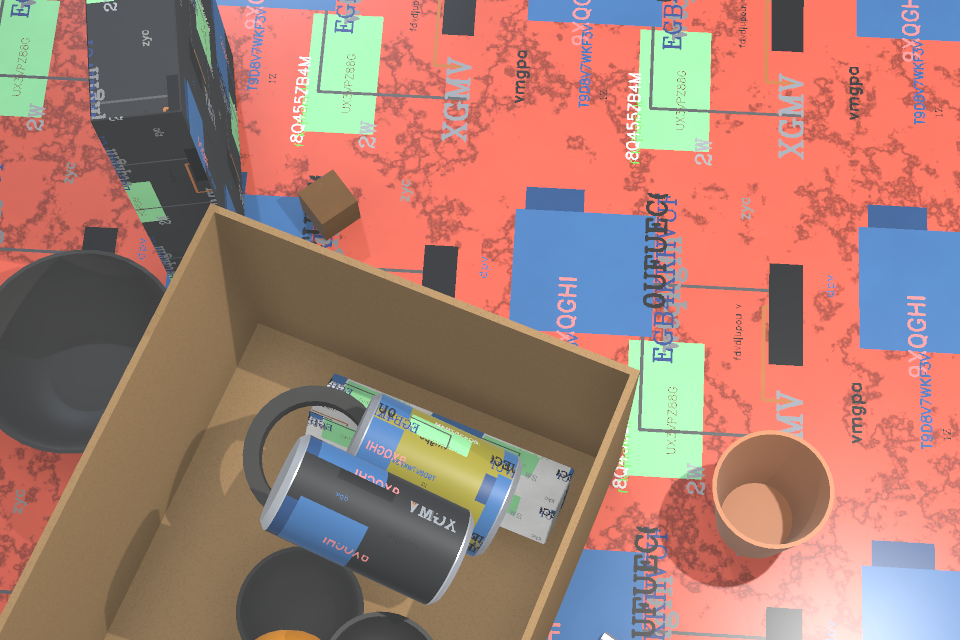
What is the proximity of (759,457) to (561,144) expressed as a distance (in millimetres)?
308

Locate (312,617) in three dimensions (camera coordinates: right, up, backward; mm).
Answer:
(-121, -215, -1268)

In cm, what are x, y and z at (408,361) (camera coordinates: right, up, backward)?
(-5.2, -3.0, -127.7)

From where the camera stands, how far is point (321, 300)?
1.227 meters

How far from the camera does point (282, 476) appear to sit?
1096 millimetres

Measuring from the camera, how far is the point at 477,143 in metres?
1.400

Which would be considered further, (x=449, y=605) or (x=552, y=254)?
(x=552, y=254)

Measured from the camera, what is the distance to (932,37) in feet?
4.678

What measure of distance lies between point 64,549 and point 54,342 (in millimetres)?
273

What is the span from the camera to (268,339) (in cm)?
134.4

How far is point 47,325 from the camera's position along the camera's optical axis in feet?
4.400

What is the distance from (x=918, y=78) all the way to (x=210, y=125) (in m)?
0.578

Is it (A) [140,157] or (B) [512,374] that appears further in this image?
(B) [512,374]

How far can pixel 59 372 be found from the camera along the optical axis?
4.383 feet

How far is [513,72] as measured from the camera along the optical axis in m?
1.420

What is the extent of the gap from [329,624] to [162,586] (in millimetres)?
127

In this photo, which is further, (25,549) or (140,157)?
(25,549)
